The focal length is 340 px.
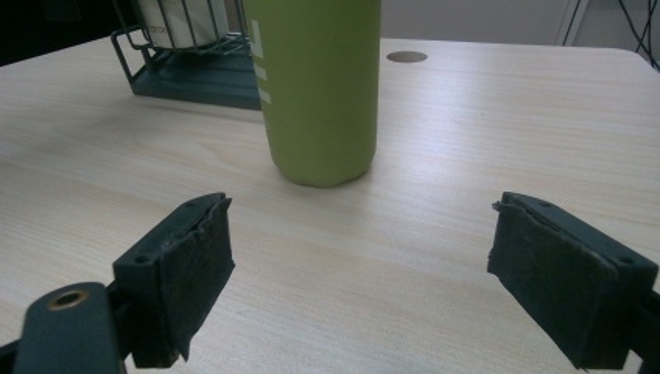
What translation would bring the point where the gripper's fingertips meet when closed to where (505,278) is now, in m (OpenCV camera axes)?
(0.039, 0.018, -0.020)

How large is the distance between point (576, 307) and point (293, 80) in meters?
0.14

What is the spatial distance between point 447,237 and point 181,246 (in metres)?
0.14

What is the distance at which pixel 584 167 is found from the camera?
0.716 feet

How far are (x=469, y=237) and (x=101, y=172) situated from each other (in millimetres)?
246

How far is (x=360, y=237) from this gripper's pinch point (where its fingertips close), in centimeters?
6.8

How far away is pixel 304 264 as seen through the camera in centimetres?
16.4

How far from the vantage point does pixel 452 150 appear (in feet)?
0.79

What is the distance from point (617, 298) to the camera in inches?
2.46

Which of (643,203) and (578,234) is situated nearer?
(578,234)

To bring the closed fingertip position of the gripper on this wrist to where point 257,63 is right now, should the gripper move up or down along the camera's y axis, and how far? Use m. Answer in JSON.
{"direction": "up", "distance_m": 0.071}

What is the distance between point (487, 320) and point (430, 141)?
0.482ft

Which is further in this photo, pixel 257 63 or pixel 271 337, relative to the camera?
pixel 257 63

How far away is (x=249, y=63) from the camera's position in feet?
1.11

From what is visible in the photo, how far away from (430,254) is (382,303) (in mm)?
37

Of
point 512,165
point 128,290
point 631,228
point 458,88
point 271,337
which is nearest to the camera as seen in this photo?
point 128,290

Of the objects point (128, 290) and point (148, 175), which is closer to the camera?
point (128, 290)

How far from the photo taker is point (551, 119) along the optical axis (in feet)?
0.90

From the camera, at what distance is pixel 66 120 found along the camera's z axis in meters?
0.32

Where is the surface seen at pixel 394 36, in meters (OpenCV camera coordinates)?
(0.301, -0.696, 1.563)

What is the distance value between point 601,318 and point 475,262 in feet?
0.32

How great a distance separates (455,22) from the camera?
143.1 centimetres

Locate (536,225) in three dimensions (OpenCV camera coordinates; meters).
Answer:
(0.049, 0.009, 0.079)

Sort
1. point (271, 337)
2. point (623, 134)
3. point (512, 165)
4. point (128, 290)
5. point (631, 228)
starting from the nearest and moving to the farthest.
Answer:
point (128, 290), point (271, 337), point (631, 228), point (512, 165), point (623, 134)

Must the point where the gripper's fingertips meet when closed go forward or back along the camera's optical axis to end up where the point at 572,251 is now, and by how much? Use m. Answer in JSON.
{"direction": "back", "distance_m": 0.043}

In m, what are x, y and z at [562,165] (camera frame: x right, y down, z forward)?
(0.153, -0.014, 0.220)

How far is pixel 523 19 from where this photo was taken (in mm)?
1328
